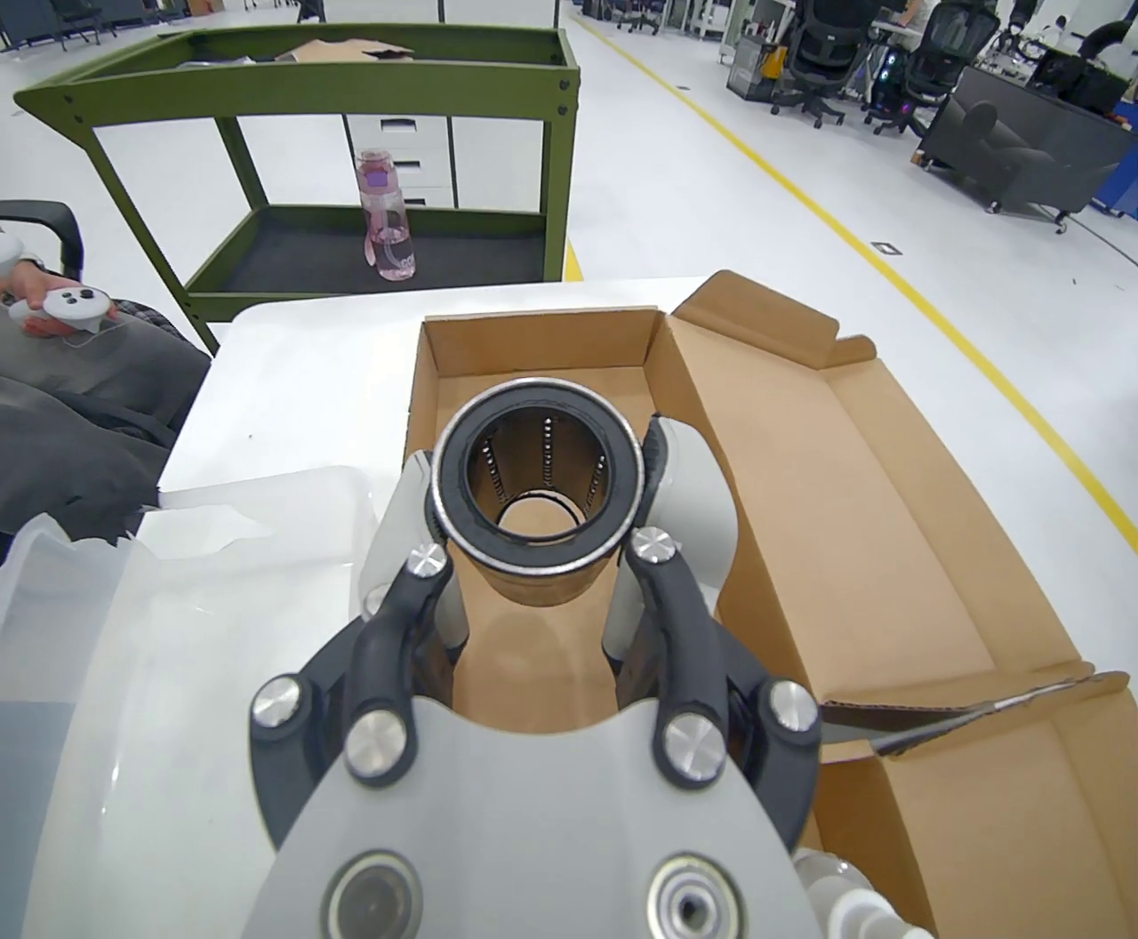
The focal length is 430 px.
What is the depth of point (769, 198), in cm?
208.0
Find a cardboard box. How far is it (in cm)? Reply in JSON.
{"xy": [875, 581], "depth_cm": 27.1}
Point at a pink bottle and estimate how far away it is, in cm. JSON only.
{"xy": [388, 249], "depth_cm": 79.8}
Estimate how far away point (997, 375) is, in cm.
136.5
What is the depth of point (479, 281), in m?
0.830
